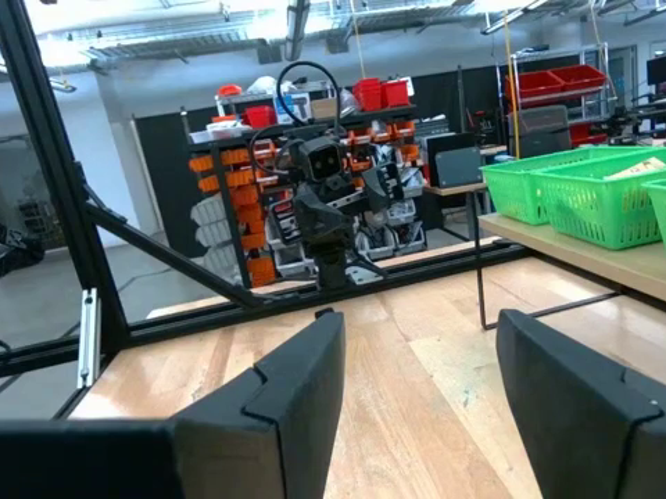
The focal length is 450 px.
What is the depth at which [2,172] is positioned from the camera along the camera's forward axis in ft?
16.41

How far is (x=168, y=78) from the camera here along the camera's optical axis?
4.91 metres

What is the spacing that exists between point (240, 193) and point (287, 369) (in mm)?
2547

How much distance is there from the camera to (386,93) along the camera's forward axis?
2.35 m

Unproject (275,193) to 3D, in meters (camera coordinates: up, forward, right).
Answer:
(0.302, 2.451, -0.301)

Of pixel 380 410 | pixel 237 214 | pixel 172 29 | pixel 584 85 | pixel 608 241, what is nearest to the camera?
pixel 608 241

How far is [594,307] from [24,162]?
577.5cm

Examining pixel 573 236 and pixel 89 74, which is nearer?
pixel 573 236

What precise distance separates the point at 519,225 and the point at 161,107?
514.9 cm

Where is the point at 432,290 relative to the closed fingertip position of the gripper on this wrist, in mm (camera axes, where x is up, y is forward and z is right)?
(-50, 630, 146)

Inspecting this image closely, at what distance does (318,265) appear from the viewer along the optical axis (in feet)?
2.52

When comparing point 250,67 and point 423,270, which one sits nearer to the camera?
point 423,270

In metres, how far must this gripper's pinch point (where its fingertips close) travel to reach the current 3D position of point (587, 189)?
0.28

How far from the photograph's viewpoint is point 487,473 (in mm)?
336

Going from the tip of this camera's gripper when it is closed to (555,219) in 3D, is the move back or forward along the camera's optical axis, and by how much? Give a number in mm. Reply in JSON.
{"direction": "forward", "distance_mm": 280}

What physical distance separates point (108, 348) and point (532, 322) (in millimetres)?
769

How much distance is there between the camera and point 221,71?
4.91 m

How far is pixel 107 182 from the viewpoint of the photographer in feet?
16.38

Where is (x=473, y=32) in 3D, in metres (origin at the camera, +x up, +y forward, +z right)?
(2.374, 4.740, 1.543)

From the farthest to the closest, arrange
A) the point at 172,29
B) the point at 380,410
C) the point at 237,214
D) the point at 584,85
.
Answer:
1. the point at 172,29
2. the point at 584,85
3. the point at 237,214
4. the point at 380,410

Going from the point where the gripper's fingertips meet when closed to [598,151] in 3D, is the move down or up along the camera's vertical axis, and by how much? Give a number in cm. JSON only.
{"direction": "up", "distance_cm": 13.5}

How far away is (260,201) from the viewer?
8.193 feet

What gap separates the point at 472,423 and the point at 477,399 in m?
0.04

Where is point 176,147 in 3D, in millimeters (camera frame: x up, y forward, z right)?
(818, 3729, -1238)

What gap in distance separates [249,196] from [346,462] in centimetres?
224.6

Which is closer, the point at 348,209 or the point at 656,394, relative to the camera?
the point at 656,394

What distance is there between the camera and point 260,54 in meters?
4.87
